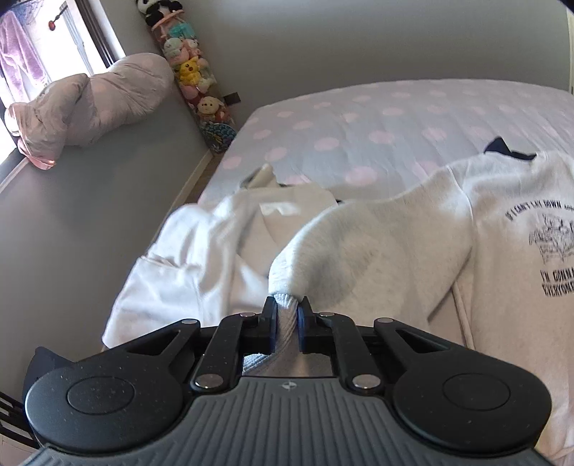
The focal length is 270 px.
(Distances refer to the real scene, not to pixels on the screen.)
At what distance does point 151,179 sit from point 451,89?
5.200ft

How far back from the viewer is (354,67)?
1525mm

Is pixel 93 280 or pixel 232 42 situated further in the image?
pixel 232 42

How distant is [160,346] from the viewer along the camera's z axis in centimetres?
8.0

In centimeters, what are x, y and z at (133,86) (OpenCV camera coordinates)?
(-84.9, -85.1, 110.3)

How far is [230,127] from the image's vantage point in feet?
6.192

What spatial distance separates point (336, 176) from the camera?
0.557 metres

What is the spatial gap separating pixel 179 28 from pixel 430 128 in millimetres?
1775

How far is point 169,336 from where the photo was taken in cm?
8.6

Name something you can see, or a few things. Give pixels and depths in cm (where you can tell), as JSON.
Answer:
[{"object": "crumpled white garment", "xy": [187, 258]}, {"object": "polka-dot bedspread", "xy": [377, 118], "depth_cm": 69.4}, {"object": "sleeve", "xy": [366, 244]}, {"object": "grey sweatshirt", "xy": [502, 258], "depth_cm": 30.0}]

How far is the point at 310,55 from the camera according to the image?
4.989 ft

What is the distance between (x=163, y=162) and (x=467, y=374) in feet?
5.777

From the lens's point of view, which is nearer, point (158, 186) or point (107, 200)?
point (107, 200)

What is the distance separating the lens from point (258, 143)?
80.5 cm

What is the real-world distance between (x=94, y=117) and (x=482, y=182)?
1.372 m

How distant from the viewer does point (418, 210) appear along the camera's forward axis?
0.381 meters

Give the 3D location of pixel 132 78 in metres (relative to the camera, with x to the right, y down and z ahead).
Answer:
(-0.865, -0.909, 1.095)
